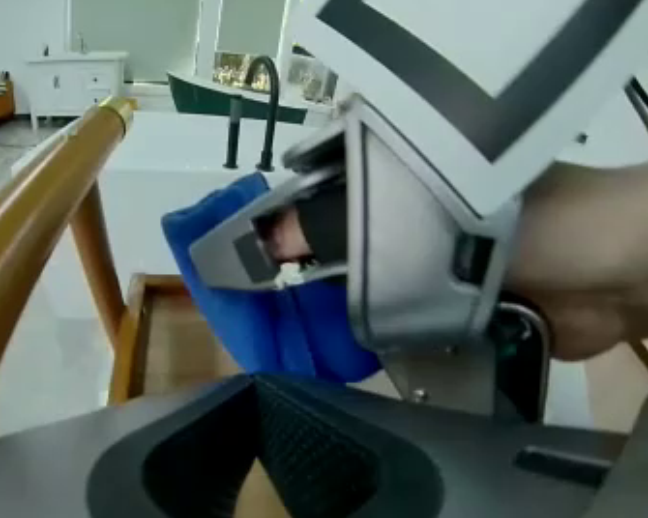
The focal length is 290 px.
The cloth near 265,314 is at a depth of 14.1 centimeters.
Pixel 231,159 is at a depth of 70.2 centimeters.
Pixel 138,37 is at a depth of 231.6 centimeters.
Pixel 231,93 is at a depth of 192.0 centimeters.
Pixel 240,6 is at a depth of 259.0 centimeters.
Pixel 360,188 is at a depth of 7.5 centimeters.
